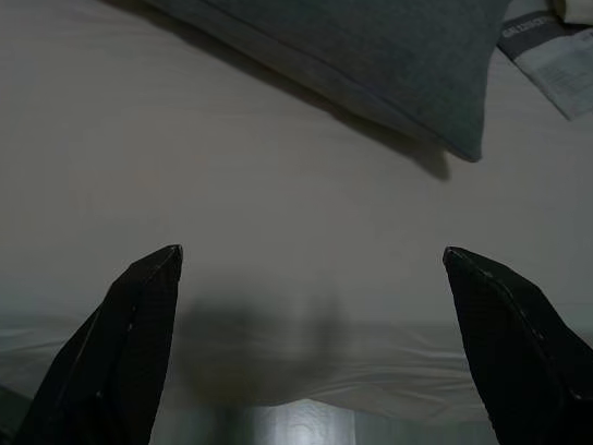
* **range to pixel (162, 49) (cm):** 35.5
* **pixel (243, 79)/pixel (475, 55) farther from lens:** pixel (243, 79)
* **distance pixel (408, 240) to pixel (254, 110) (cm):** 15.3
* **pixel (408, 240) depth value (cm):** 32.0
